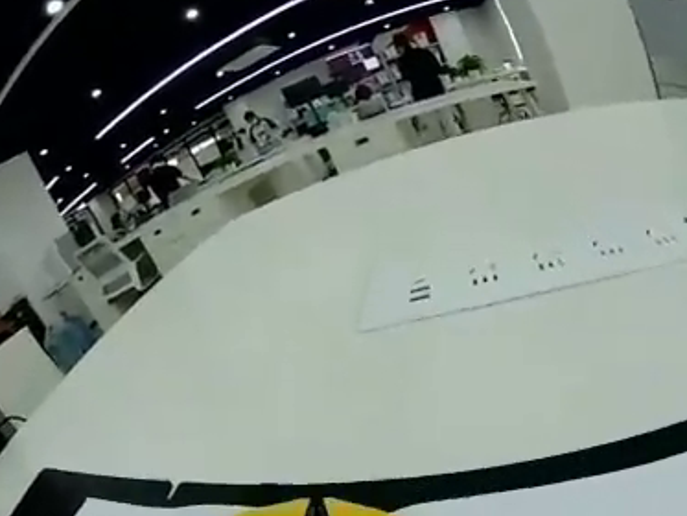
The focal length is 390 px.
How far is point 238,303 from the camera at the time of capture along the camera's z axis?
358mm

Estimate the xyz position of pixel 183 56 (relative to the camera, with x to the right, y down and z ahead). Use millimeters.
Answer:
(-2044, -2865, 4490)

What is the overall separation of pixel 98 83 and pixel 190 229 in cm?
318.8

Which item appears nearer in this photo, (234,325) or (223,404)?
(223,404)

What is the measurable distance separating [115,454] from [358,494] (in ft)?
0.598

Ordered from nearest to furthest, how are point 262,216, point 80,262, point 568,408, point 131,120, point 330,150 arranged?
point 568,408
point 262,216
point 330,150
point 80,262
point 131,120

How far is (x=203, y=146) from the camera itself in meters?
5.592

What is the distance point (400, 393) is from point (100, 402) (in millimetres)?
286

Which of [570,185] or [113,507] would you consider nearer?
[113,507]

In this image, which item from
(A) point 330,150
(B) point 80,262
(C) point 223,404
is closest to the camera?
(C) point 223,404

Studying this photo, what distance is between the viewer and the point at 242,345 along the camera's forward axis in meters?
0.272

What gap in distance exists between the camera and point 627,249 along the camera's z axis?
0.190m

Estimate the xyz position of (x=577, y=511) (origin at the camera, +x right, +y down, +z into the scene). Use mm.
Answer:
(67, 64, 75)

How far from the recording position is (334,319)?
253 mm

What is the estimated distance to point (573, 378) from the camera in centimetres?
13.0

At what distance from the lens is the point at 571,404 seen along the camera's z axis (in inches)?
4.71

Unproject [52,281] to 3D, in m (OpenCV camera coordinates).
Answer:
(-3.175, 0.094, 3.421)

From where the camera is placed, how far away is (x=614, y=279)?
6.80 inches

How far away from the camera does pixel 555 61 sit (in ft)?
6.110

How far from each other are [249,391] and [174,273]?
49.4cm

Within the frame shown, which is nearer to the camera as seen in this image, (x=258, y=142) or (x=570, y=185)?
(x=570, y=185)

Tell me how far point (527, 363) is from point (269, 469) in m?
0.121

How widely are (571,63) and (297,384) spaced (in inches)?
98.89
